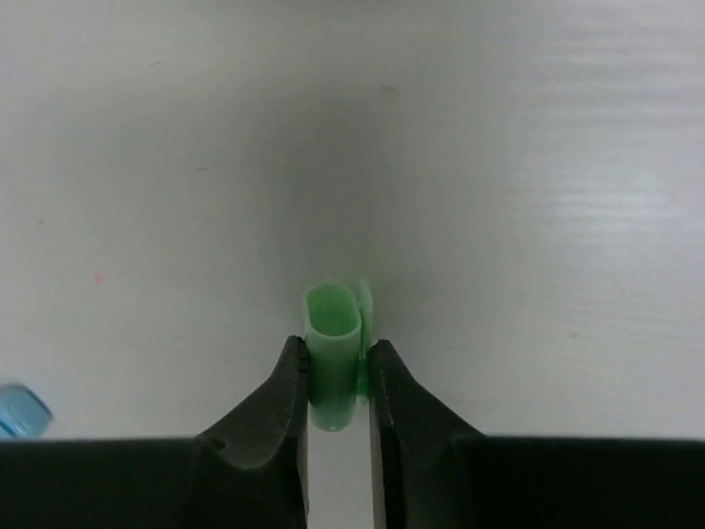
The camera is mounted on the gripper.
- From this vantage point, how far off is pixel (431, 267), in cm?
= 14.0
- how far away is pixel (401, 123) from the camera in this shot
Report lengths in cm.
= 12.0
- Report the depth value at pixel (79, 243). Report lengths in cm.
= 15.8
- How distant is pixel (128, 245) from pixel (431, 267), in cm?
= 9.3
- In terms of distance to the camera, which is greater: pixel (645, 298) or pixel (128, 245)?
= pixel (128, 245)
